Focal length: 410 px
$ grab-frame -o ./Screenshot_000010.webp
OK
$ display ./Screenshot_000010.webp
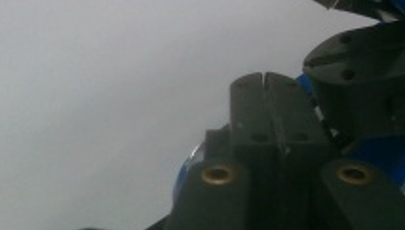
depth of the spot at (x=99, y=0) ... 21.2 cm
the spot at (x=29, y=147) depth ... 15.7 cm
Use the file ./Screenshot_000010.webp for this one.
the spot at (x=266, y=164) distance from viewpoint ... 6.4 cm
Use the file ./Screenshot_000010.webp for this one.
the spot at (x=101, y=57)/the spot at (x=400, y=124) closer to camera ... the spot at (x=400, y=124)
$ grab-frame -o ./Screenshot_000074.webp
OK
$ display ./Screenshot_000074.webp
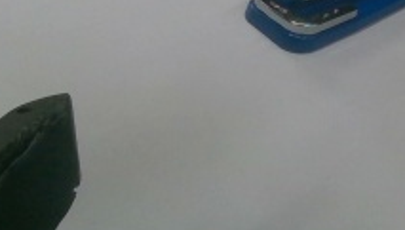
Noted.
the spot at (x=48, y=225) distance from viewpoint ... 8.1 cm
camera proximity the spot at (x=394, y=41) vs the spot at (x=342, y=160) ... the spot at (x=342, y=160)
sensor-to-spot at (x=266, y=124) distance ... 20.0 cm
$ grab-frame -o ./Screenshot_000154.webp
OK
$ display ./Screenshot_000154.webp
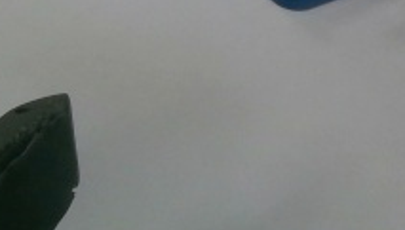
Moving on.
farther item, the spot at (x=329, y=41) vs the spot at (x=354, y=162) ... the spot at (x=329, y=41)
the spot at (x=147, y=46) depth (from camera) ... 22.1 cm
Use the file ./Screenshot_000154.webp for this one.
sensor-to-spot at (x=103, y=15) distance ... 23.7 cm
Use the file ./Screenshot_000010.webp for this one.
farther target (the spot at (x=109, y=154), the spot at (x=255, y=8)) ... the spot at (x=255, y=8)
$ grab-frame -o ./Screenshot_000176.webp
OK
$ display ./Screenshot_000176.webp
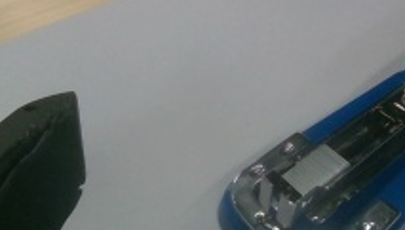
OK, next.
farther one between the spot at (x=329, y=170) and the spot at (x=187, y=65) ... the spot at (x=187, y=65)
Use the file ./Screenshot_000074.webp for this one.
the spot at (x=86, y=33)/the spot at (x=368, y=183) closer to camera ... the spot at (x=368, y=183)
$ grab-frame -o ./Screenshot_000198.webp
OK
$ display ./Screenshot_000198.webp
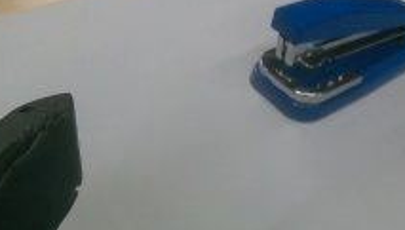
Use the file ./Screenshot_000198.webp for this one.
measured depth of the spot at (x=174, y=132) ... 23.7 cm
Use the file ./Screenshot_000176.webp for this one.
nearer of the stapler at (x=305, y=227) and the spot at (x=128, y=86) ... the stapler at (x=305, y=227)
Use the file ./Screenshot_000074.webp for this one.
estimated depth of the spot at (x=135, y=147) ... 19.1 cm
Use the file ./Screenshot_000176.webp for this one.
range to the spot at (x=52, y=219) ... 8.1 cm
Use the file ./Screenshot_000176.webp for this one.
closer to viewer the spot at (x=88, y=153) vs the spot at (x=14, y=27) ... the spot at (x=88, y=153)
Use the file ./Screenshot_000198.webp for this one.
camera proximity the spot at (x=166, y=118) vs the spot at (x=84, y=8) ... the spot at (x=166, y=118)
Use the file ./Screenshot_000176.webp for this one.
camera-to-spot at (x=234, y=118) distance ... 20.9 cm
